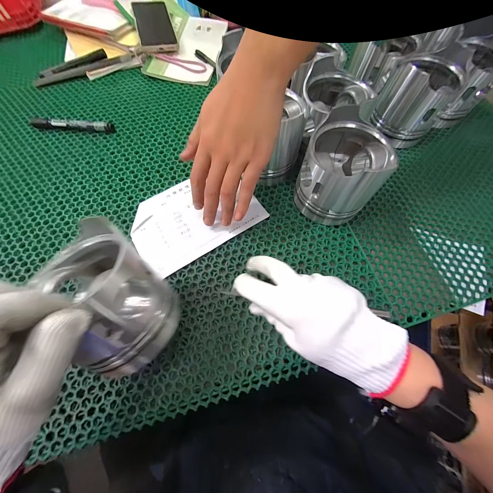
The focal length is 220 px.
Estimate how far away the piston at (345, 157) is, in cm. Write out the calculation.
Edge pixels: (374, 128), (301, 212)
Actual size across the line of sight ≈ 15.3 cm
Size in the image = sqrt((374 - 301)^2 + (212 - 128)^2) = 111 px
Depth = focal length * actual size / size in the image = 220 * 15.3 / 111 = 30.3 cm
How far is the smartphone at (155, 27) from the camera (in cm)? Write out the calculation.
Edge pixels: (149, 1), (161, 53)
Actual size across the line of sight ≈ 11.7 cm
Size in the image = sqrt((161 - 149)^2 + (53 - 1)^2) = 53 px
Depth = focal length * actual size / size in the image = 220 * 11.7 / 53 = 48.6 cm
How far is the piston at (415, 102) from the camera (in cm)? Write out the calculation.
Edge pixels: (458, 43), (383, 134)
Actual size across the line of sight ≈ 19.6 cm
Size in the image = sqrt((458 - 383)^2 + (134 - 43)^2) = 118 px
Depth = focal length * actual size / size in the image = 220 * 19.6 / 118 = 36.5 cm
